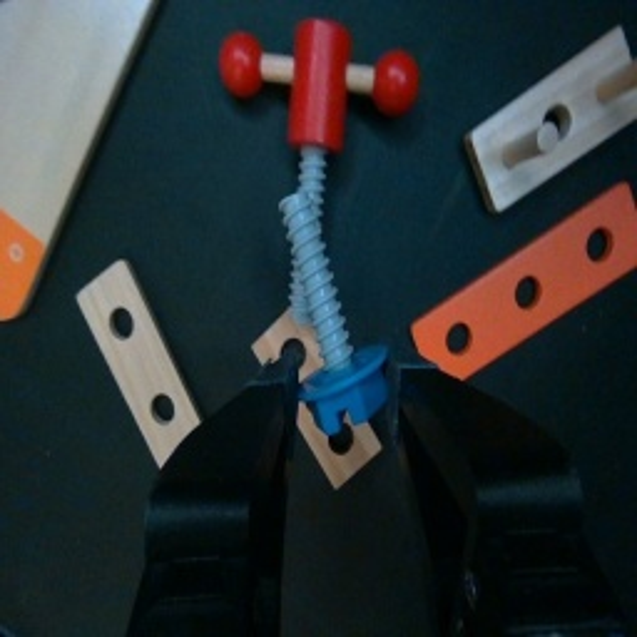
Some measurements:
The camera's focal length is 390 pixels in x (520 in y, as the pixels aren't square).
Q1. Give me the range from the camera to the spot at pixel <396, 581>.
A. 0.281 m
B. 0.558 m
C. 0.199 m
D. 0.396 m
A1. C.

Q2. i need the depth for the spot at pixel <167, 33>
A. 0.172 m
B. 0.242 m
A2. A.

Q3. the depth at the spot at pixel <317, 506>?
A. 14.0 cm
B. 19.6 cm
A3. B.

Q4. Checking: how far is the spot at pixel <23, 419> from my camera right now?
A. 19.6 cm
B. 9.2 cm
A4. A.

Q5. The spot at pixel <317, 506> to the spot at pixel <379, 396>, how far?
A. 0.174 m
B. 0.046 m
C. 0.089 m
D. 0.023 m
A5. C.

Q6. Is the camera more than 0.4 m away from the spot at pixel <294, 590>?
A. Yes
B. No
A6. B.

